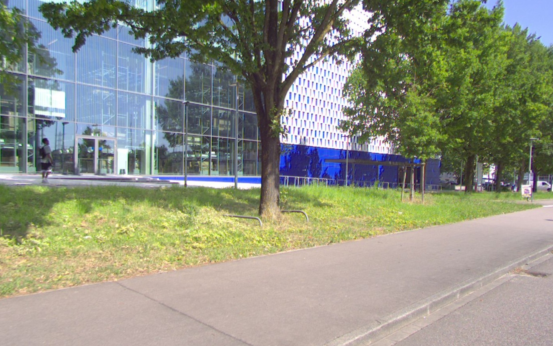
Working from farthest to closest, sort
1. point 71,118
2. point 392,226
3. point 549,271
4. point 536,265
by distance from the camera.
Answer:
point 71,118, point 392,226, point 536,265, point 549,271

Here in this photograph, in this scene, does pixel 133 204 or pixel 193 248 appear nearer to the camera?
pixel 193 248

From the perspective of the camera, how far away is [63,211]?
9.41 meters

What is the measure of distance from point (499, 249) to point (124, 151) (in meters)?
22.1

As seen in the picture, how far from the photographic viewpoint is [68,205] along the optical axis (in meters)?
9.66

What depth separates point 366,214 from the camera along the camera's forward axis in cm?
1440

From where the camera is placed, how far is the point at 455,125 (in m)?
30.1

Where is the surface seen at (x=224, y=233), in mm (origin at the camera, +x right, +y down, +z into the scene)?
(-1124, 1237, 8739)

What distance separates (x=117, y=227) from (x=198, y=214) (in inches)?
102

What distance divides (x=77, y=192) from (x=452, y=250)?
32.8ft

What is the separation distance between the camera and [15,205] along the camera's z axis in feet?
30.7

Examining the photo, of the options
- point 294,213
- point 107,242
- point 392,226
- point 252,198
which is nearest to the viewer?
point 107,242

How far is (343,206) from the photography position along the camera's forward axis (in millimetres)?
15643

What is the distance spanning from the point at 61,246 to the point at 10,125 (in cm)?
3527

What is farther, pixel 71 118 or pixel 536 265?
pixel 71 118

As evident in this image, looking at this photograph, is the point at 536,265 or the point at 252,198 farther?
the point at 252,198

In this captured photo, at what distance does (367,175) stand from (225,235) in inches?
1748

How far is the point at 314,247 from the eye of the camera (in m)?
8.30

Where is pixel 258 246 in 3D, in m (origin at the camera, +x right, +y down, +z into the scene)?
(-0.36, 1.34, 7.76)

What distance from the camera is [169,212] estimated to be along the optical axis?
10434 mm

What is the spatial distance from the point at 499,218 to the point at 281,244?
11580 mm

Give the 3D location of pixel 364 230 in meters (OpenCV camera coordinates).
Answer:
(2.24, 1.44, 10.97)

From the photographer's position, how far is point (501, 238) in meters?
11.0
